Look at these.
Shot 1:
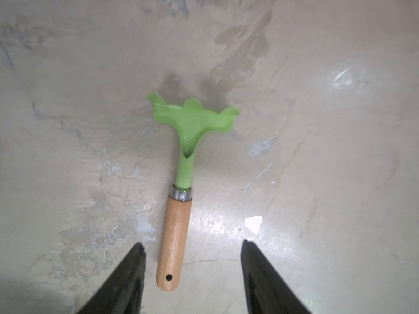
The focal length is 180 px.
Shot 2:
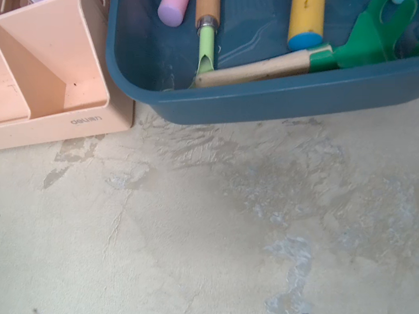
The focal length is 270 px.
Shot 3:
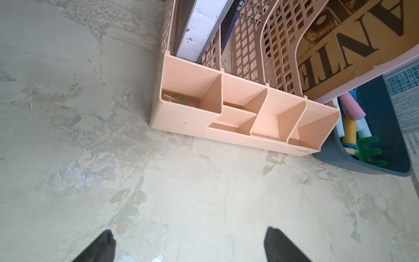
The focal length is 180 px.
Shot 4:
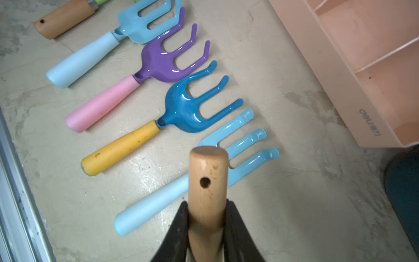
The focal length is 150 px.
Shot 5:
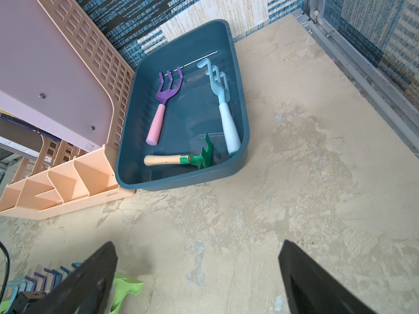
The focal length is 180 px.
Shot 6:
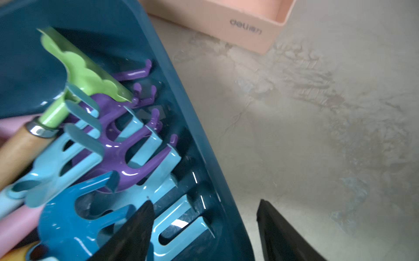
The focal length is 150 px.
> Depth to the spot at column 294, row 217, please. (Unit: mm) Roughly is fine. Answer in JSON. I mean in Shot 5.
{"estimate_mm": 254}
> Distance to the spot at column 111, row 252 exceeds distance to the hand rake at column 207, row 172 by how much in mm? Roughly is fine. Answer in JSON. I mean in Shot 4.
{"estimate_mm": 120}
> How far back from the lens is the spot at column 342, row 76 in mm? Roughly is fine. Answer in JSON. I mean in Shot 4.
{"estimate_mm": 171}
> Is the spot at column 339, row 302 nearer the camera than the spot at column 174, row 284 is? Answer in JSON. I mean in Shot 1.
{"estimate": false}
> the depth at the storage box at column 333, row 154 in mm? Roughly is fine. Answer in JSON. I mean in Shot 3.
{"estimate_mm": 375}
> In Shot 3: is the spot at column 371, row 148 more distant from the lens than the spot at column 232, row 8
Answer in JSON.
{"estimate": true}
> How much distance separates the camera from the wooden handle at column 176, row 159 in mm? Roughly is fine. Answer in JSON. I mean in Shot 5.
{"estimate_mm": 342}
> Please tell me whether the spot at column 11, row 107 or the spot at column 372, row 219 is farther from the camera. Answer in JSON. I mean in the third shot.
{"estimate": "spot at column 372, row 219"}
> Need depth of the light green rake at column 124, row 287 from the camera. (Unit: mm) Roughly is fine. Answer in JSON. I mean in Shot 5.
{"estimate_mm": 253}
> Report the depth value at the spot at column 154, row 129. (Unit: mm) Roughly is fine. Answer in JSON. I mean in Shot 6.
{"estimate_mm": 154}
